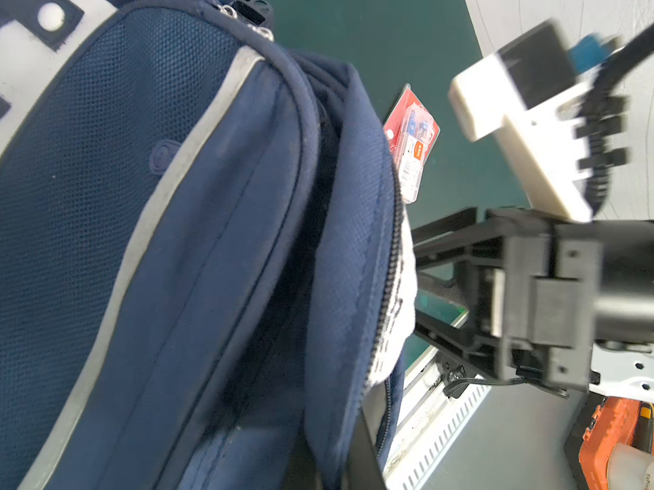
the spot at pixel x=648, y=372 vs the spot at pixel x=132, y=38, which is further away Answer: The spot at pixel x=648, y=372.
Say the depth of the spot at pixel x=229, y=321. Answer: 87 mm.
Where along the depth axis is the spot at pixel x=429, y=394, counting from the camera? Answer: 418 mm.
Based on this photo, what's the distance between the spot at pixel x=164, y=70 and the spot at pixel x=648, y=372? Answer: 322 mm.
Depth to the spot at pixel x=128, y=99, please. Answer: 119 mm.
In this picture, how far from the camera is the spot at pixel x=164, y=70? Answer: 110 mm.
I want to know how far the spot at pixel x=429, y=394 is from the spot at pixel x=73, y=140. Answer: 454 mm.
